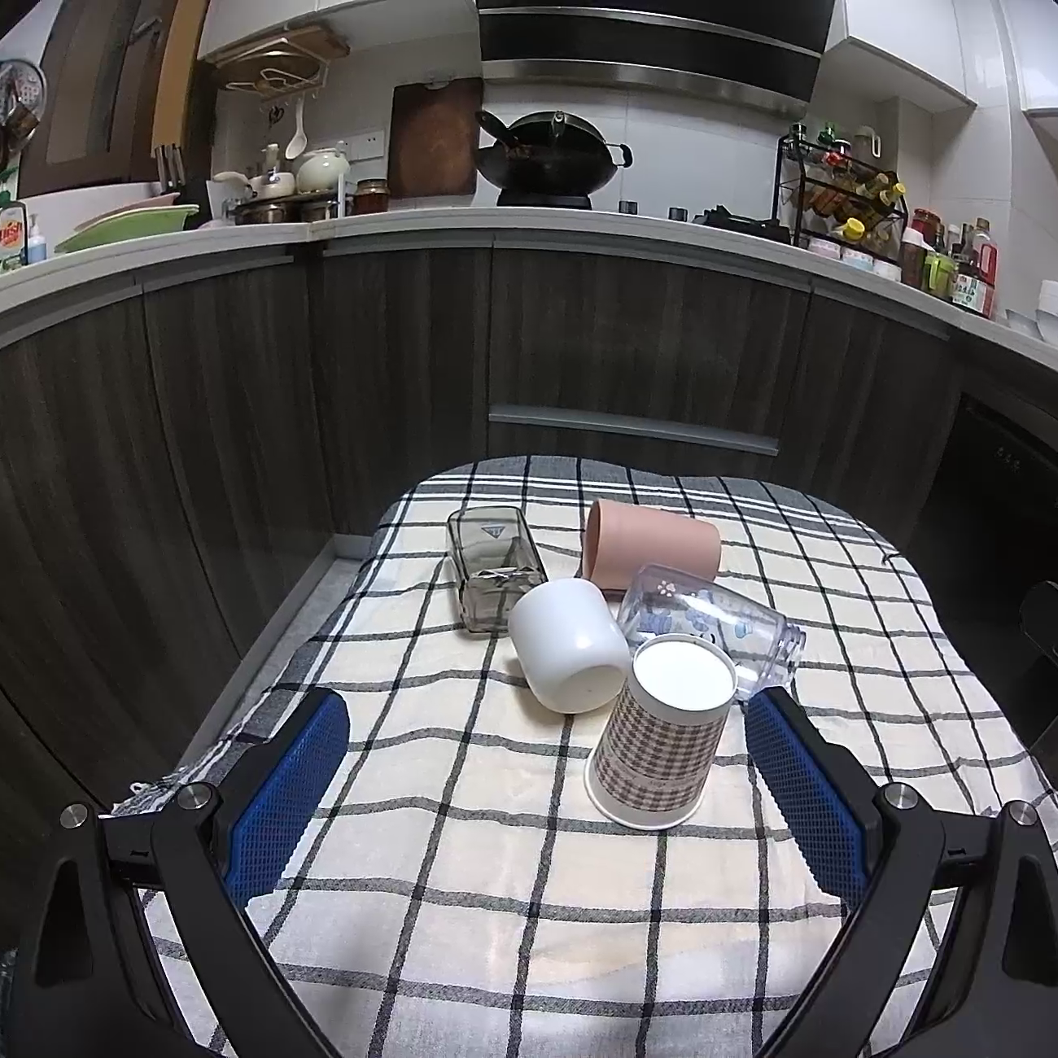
[request] For moving the cloth located at (455, 902) to the white cup located at (573, 652), state the direction in the image: up or down.
[reply] up
[request] With the gripper fingers opening to 20 cm, is the white cup located at (573, 652) too wide to fit between them? Reply YES or NO.
[reply] NO
[request] To place the paper cup located at (649, 766) at the cloth located at (455, 902), which direction across the image would it travel, left or right?
[reply] left
[request] How should the paper cup located at (649, 766) be displaced, using the camera's left/right, up/down and forward/back directions, so that it sits where the white cup located at (573, 652) is? Answer in centimetres.
[reply] left 3.4, then up 4.5, then forward 6.0
